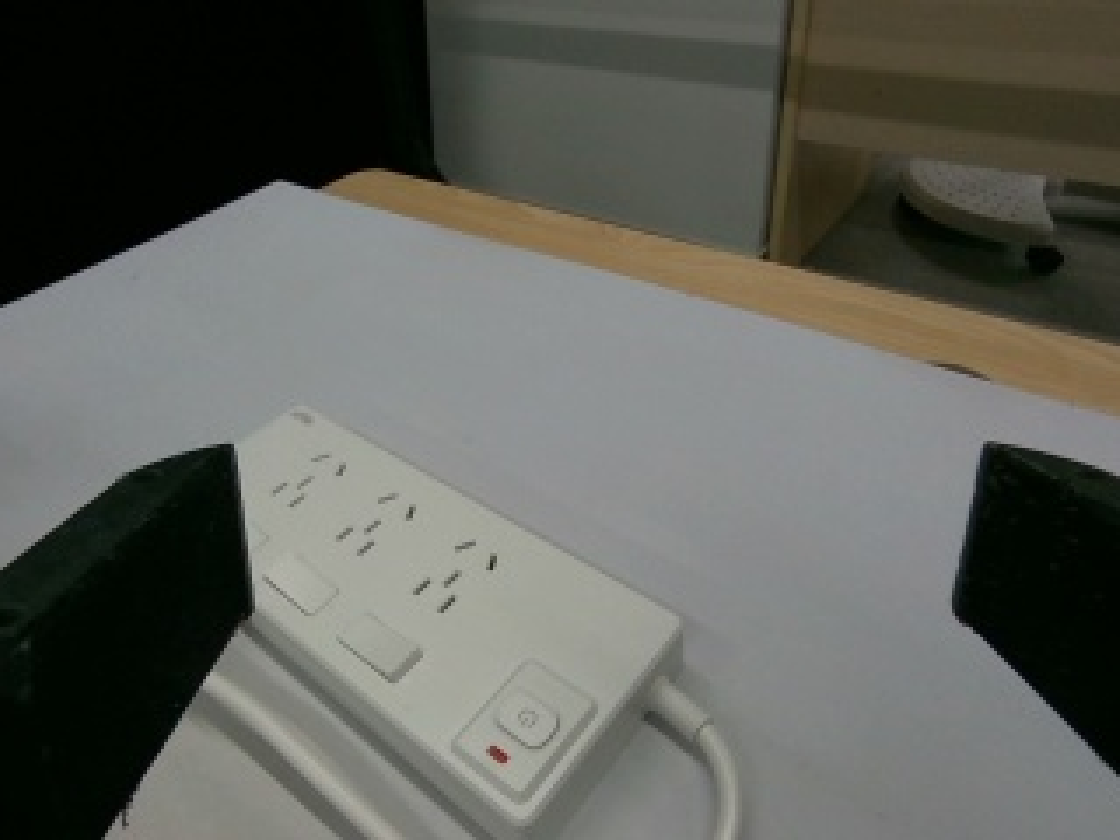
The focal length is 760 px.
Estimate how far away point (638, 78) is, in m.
1.43
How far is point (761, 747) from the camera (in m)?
0.24
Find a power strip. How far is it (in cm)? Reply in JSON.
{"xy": [488, 652], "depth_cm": 24.9}
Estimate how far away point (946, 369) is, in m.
0.38
